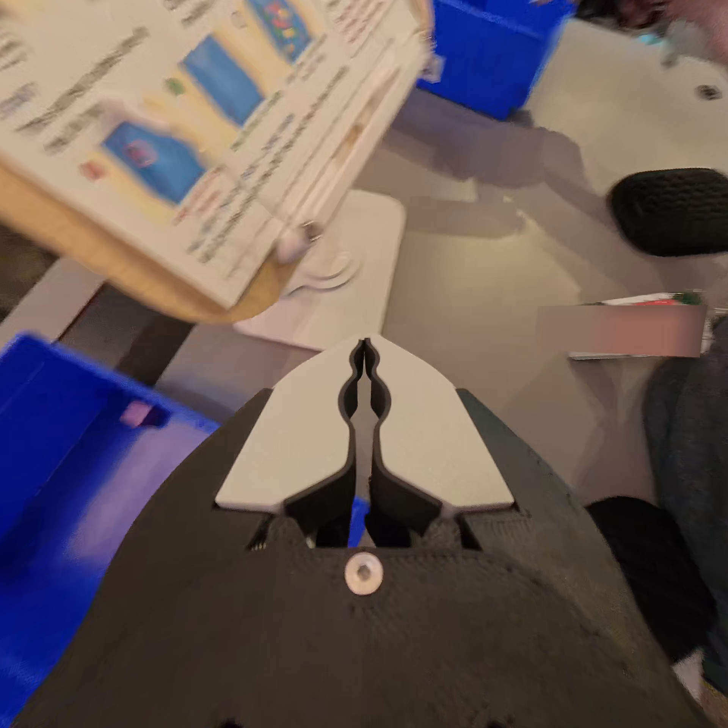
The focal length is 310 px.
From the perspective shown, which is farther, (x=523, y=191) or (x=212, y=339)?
(x=523, y=191)

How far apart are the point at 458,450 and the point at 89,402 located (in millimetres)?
361

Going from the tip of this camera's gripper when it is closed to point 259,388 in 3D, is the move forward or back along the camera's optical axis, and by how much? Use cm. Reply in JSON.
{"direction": "forward", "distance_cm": 18.2}

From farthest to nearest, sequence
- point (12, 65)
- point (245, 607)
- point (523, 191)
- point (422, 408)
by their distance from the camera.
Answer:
point (523, 191)
point (12, 65)
point (422, 408)
point (245, 607)

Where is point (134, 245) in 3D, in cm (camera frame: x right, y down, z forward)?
(-10.1, -5.2, 13.4)

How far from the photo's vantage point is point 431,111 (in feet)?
1.494

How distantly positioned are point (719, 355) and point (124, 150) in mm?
453

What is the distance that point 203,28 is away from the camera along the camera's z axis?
0.478 feet

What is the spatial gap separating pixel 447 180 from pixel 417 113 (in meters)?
0.128

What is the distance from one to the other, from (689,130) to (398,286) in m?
0.540

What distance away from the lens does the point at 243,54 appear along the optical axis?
0.520 feet

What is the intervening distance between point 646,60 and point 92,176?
0.827 metres

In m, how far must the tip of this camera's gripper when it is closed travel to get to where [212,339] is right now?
0.257

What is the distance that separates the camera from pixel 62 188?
11.8 centimetres

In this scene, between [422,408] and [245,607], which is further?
[422,408]

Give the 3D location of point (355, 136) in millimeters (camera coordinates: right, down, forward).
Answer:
(-6, -155, 208)

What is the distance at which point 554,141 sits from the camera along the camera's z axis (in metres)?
0.450

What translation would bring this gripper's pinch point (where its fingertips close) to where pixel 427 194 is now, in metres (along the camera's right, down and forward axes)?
(0.085, -0.217, 0.267)

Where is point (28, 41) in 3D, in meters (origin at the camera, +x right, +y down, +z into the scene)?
(-0.120, -0.116, 0.109)

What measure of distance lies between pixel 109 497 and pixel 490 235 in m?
0.508

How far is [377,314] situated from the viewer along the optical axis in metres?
0.353

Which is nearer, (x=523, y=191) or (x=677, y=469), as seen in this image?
(x=677, y=469)

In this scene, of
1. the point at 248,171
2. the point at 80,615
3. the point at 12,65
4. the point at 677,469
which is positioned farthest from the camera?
the point at 677,469

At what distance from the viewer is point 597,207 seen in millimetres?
418

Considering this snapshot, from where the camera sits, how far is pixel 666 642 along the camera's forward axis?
0.260 meters

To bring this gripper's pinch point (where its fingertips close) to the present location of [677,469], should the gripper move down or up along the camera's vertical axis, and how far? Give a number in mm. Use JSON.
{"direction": "down", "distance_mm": 109}

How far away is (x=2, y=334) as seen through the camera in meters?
0.327
